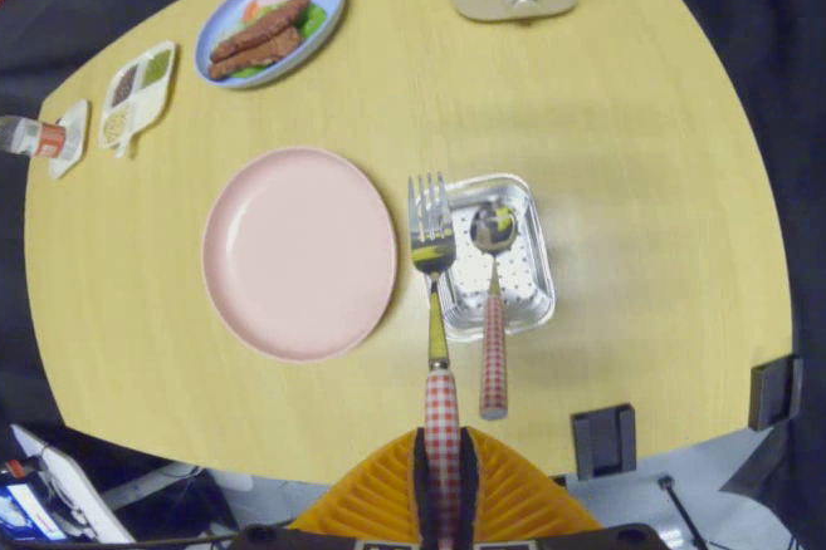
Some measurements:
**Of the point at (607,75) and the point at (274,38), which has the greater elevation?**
the point at (274,38)

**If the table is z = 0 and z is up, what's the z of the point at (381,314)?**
0.6 inches

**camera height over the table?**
13.2 inches

